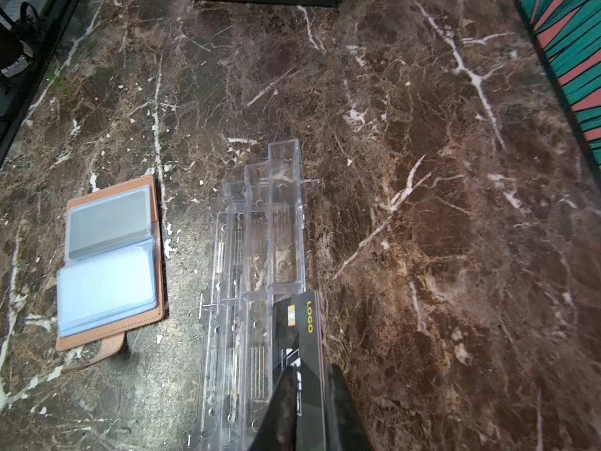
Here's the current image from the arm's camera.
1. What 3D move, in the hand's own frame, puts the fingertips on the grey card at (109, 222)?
22.1 centimeters to the left, 2.7 centimeters down, 18.9 centimeters forward.
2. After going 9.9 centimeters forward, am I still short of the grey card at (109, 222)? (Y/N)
Y
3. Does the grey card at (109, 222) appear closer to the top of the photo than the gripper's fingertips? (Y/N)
Y.
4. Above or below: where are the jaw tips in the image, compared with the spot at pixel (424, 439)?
Above.
